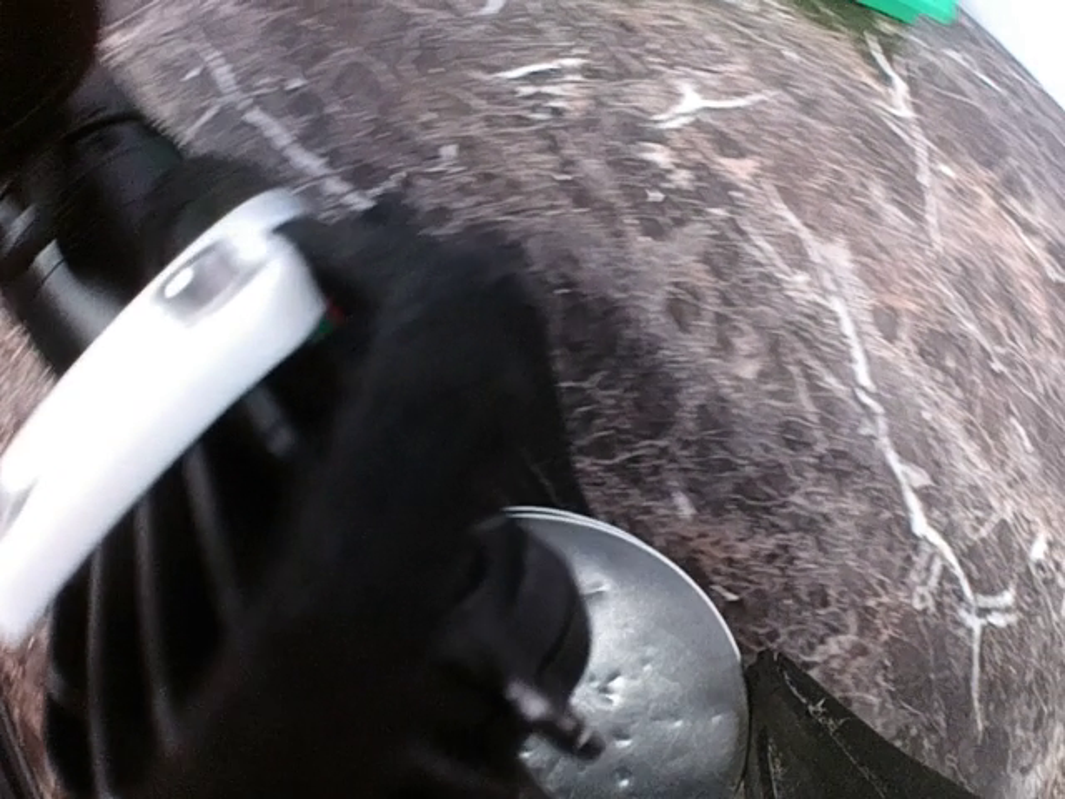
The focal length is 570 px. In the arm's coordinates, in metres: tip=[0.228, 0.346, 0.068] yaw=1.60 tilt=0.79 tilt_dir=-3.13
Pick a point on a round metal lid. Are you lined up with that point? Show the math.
Round metal lid: at (663, 691)
Going straight down, the gripper lands at: (516, 658)
Offset right in the image ~ 0.024 m
Offset up in the image ~ -0.001 m
Image right, in the arm's axes = (cos(yaw), sin(yaw)) = (cos(1.60), sin(1.60)) = (-0.029, 1.000)
Image up, in the arm's axes = (-sin(yaw), cos(yaw)) = (-1.000, -0.029)
Move = offset right * image right + offset up * image up = 0.024 * (-0.029, 1.000) + (-0.001) * (-1.000, -0.029) = (0.000, 0.024) m
Goal = tip + move = (0.228, 0.346) + (0.000, 0.024) = (0.228, 0.370) m
Distance to move = sqrt(0.000**2 + 0.024**2) = 0.024 m
Lined up (within 0.02 m)? 0.024 >= 0.02, so no
